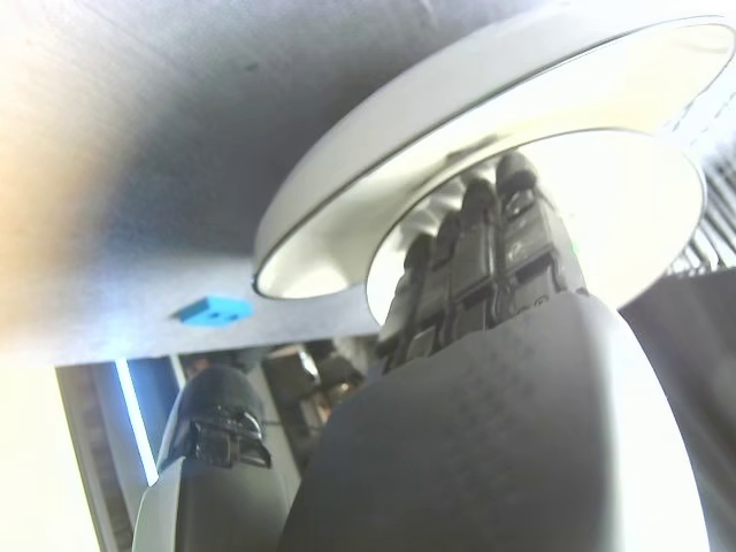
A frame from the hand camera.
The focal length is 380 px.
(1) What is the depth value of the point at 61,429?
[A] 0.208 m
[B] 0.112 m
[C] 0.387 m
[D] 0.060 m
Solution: C
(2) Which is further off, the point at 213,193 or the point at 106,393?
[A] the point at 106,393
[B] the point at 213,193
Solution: A
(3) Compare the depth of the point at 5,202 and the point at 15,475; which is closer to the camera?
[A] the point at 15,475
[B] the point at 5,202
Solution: B
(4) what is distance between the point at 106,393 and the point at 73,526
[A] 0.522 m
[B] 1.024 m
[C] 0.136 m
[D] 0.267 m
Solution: C
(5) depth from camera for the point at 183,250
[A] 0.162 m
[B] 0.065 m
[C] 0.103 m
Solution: A
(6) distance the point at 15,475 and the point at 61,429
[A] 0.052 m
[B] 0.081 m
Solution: A
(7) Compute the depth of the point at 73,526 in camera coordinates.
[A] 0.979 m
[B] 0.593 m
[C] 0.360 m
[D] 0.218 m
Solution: C
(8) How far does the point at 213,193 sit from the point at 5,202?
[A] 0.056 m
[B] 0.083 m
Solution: A
